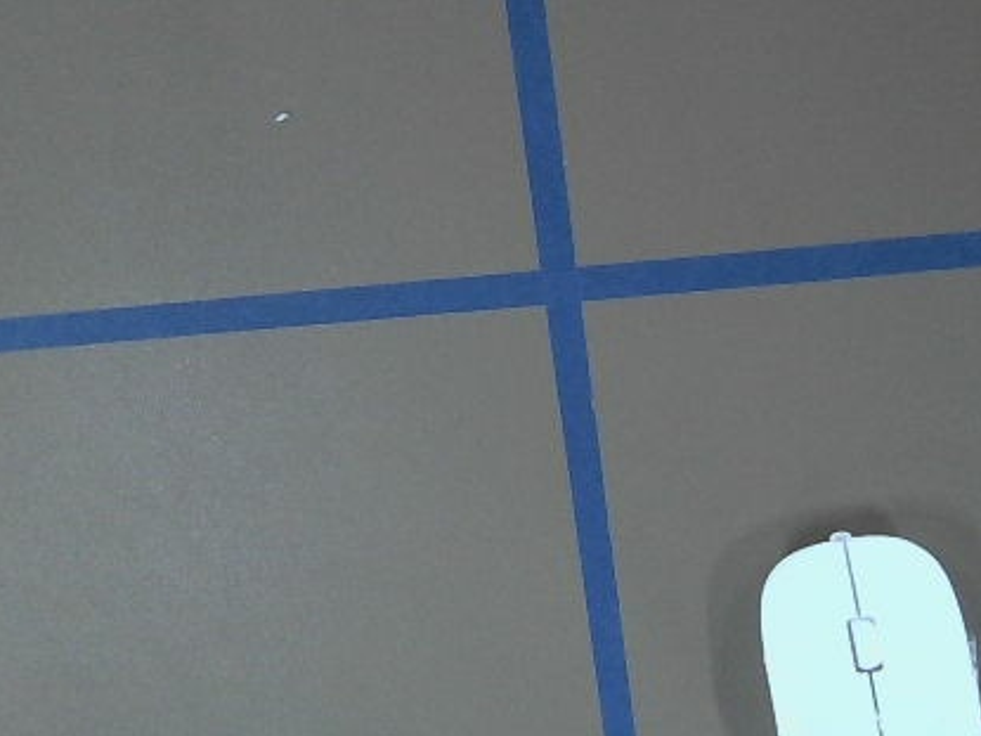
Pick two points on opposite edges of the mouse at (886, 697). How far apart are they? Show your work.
Physical size ≈ 6.1 cm
Endpoints: (775, 711), (976, 686)
Size in pixels = √((976 - 775)² + (711 - 686)²) = 203 px
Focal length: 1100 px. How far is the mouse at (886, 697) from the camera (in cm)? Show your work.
Depth = focal length × physical size / size in pixels = 1100 × 6.1 / 203 = 33.1 cm
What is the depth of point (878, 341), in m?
0.301
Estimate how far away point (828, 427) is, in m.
0.310
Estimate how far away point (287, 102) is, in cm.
29.0
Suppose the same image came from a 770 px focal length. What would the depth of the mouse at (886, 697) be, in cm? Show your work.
Depth = focal length × physical size / size in pixels = 770 × 6.1 / 203 = 23.1 cm
